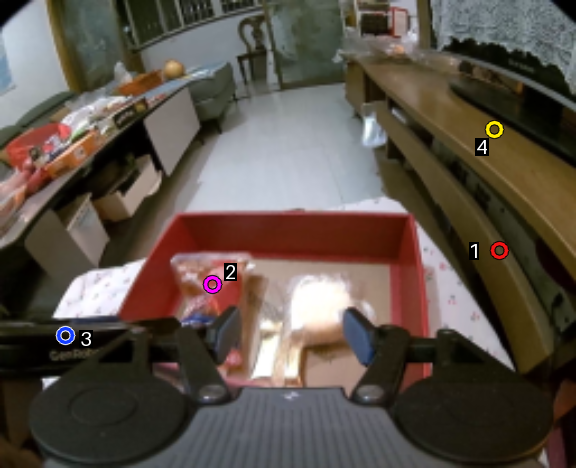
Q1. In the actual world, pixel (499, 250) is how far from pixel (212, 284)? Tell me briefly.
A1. Roughly 31.8 centimetres in a straight line.

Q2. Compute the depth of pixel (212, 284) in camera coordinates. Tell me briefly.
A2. Roughly 26.1 centimetres from the viewpoint.

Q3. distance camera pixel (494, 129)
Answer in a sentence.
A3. That's 29.4 centimetres.

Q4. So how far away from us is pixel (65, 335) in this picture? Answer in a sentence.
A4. That's 7.7 centimetres.

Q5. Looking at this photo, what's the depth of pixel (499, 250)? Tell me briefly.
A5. Close to 24.0 centimetres.

